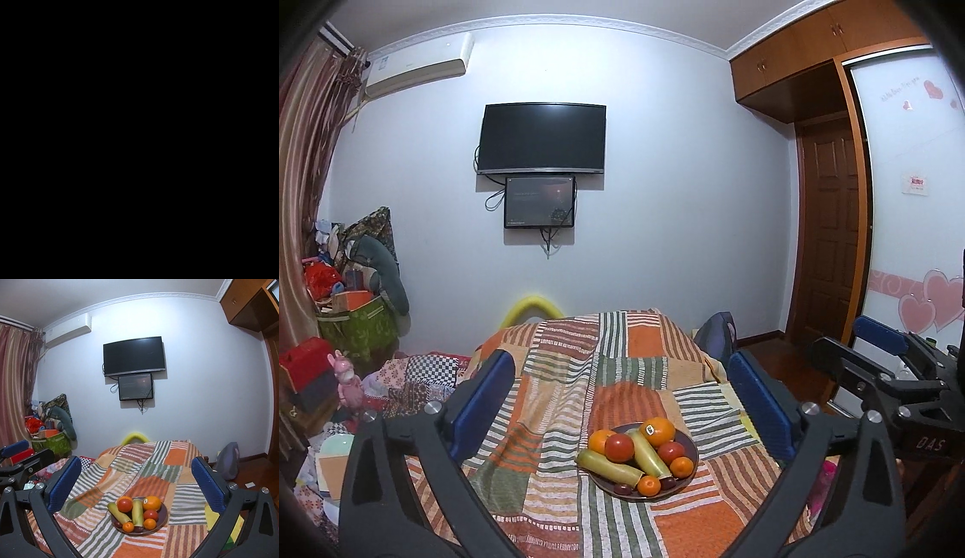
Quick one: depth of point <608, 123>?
around 4.6 ft
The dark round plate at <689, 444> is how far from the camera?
around 1.3 ft
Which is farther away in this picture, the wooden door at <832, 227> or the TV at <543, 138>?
the wooden door
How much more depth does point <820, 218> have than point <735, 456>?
around 4.2 ft
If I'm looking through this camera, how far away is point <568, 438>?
around 1.4 ft
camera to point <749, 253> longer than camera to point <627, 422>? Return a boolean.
true
